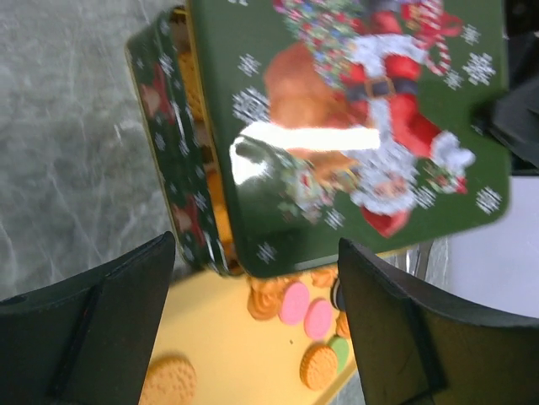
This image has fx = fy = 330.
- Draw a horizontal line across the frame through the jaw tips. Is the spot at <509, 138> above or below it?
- above
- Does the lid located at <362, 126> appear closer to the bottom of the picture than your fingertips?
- no
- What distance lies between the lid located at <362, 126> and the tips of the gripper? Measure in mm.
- 83 mm
